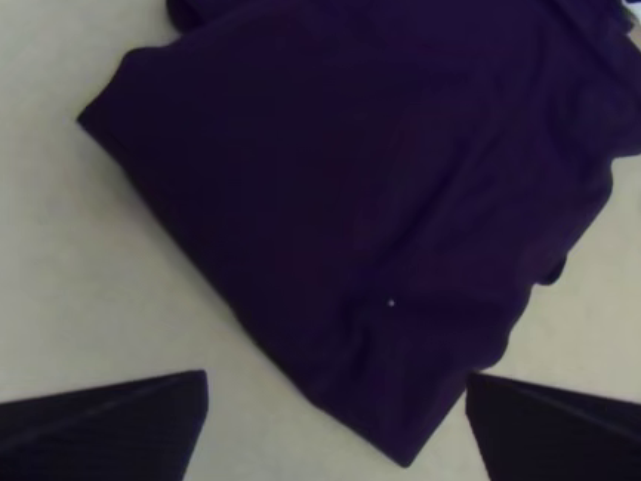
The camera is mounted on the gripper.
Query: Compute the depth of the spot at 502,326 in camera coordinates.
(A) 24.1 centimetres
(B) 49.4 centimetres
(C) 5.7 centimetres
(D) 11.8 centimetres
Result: A
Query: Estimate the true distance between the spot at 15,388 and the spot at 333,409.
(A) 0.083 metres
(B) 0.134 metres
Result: B
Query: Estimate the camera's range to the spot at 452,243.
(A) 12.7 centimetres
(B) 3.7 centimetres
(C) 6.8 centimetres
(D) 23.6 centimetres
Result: D
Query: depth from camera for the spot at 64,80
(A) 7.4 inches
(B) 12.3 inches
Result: A
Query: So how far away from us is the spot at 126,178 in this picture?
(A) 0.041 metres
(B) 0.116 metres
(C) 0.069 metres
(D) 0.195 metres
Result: D
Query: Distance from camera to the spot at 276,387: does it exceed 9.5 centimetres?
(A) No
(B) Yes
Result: B
